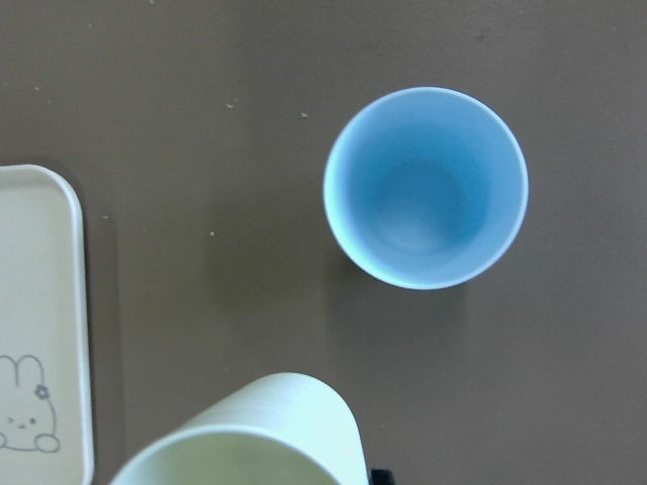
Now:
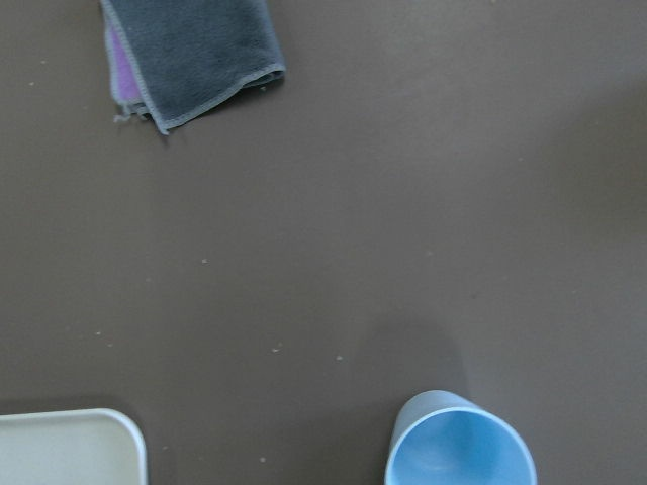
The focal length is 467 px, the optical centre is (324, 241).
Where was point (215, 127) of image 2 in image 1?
out of view
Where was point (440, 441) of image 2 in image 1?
[422, 214]
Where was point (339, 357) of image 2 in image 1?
[305, 113]
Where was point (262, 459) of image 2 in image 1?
[211, 233]
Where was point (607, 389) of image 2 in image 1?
out of view
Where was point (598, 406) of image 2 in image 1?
[636, 176]
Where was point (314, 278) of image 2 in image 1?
[281, 16]
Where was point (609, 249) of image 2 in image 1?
out of view
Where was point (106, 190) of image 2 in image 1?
out of view
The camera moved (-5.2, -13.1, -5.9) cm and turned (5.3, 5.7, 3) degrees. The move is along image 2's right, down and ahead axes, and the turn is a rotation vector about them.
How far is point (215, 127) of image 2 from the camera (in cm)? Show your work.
Match in image 1: out of view, so can't triangulate
Estimated depth ≈ 35.4 cm
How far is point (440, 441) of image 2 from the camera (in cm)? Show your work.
Match in image 1: (422, 214)
Lens distortion: small
With the camera's turn undone = (422, 214) rotated by (-5.3, -5.7, -3) degrees = (374, 254)
Shift in y = 254 - 441 = -187 px
Pixels from centre = 254 - 241 = 13 px
Depth = (focal length · move down - pixels from centre · move ahead) / shift = (467 · (-13.1) - 13 · (-5.9)) / (-187) = (-6117.7 - (-76.7)) / (-187) = -6041 / (-187) = 32.3 cm
